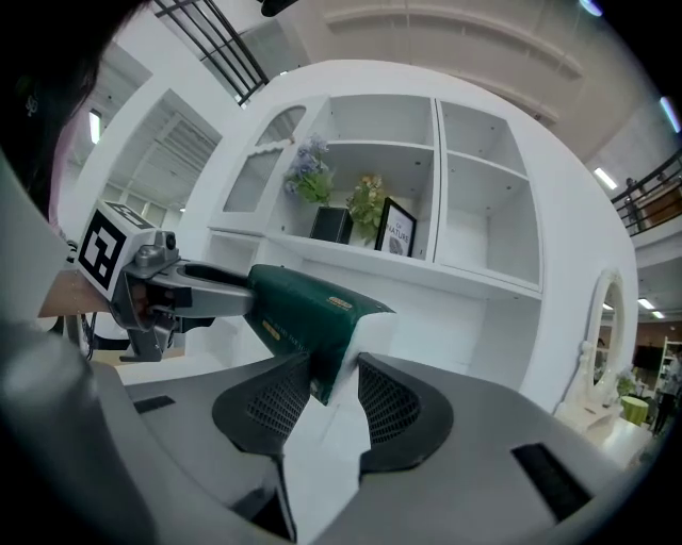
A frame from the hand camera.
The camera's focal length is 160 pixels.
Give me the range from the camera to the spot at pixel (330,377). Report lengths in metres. 0.098 m
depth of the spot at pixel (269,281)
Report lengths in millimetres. 134 mm
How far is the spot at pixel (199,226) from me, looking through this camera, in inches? 35.2 in
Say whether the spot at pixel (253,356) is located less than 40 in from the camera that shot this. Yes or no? yes
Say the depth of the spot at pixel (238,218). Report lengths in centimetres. 43.1 cm
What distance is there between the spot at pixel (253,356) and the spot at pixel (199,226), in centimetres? 103.3 cm
